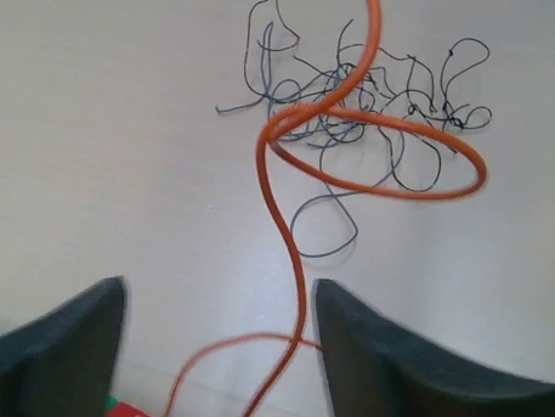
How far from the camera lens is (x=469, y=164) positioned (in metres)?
0.423

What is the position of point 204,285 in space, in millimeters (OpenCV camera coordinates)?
(-55, 58, 353)

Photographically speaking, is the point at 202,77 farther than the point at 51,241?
Yes

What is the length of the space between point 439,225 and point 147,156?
253 millimetres

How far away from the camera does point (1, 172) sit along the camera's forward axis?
0.407 m

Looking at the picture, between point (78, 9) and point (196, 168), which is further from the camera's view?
point (78, 9)

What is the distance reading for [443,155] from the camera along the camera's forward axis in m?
0.428

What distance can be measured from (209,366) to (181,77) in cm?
29.0

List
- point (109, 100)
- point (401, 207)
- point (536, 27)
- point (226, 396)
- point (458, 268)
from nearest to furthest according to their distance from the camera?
1. point (226, 396)
2. point (458, 268)
3. point (401, 207)
4. point (109, 100)
5. point (536, 27)

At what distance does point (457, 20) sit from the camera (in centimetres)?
53.0

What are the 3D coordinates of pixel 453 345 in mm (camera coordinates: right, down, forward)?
(33, 26, 91)

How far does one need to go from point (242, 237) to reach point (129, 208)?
99 mm

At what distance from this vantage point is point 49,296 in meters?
0.343

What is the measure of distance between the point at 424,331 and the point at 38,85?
0.482 m

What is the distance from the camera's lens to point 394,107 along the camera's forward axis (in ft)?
1.498

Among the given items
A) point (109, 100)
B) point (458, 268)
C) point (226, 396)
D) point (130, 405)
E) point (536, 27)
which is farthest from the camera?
point (536, 27)

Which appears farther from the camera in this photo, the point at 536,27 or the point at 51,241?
the point at 536,27

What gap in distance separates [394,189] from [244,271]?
0.475 ft

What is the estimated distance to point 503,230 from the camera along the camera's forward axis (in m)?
0.388

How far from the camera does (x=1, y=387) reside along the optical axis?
0.271ft

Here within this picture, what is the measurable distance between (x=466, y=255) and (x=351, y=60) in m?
0.231

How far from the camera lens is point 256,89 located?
0.467 metres

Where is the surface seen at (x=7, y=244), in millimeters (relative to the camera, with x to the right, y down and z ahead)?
(-219, 29, 367)
